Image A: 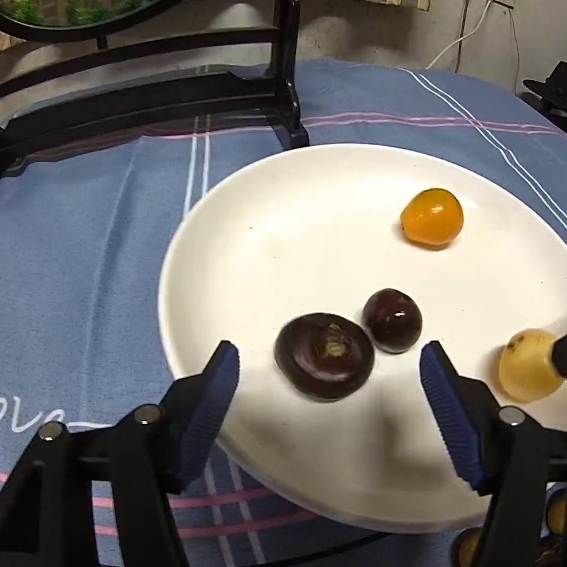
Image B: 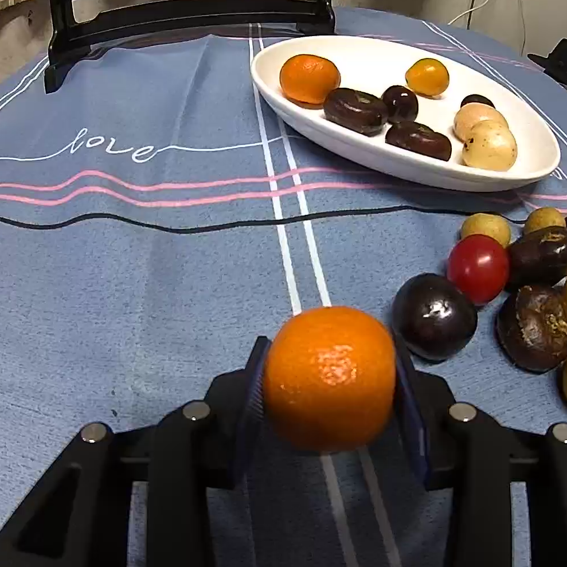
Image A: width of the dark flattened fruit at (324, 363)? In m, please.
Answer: About 0.042 m
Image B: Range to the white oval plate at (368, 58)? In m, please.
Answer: About 0.324 m
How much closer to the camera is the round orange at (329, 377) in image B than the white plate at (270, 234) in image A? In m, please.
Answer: 0.132 m
